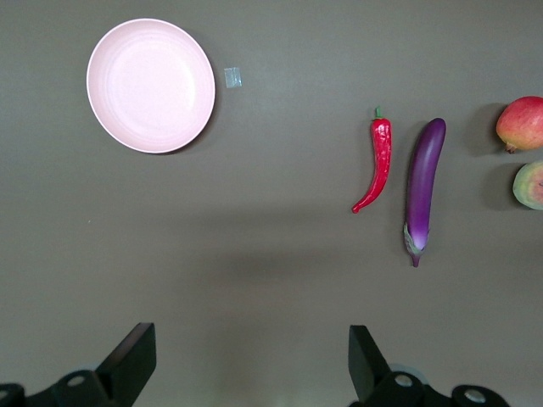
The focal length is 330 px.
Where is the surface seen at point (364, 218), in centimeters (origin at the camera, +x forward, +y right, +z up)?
(57.5, 15.8, -2.0)

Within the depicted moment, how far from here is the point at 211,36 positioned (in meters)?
0.514

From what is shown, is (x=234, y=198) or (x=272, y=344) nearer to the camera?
(x=234, y=198)

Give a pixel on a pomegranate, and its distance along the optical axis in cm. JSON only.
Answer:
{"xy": [523, 122], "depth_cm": 48.8}

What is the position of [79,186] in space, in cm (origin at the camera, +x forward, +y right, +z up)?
(56.3, -33.6, 3.6)

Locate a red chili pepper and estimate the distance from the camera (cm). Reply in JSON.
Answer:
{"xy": [378, 162], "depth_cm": 53.8}

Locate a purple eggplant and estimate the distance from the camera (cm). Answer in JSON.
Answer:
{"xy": [423, 181], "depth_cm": 52.5}

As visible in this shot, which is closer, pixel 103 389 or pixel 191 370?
pixel 103 389

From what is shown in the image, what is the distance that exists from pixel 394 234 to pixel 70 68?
606 mm

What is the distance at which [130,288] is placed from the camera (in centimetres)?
60.2

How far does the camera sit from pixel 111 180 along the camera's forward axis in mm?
561

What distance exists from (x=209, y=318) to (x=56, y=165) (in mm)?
380

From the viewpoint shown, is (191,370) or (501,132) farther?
(191,370)

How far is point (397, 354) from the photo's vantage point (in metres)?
0.628

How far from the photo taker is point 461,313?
2.001 ft

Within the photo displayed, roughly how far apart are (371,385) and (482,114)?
0.568m

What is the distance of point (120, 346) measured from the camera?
0.127 metres

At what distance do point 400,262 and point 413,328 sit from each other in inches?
5.38

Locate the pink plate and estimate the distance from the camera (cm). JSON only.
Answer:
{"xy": [152, 84], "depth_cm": 51.9}

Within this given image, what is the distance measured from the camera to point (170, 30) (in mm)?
487

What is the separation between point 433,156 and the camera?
0.516 meters
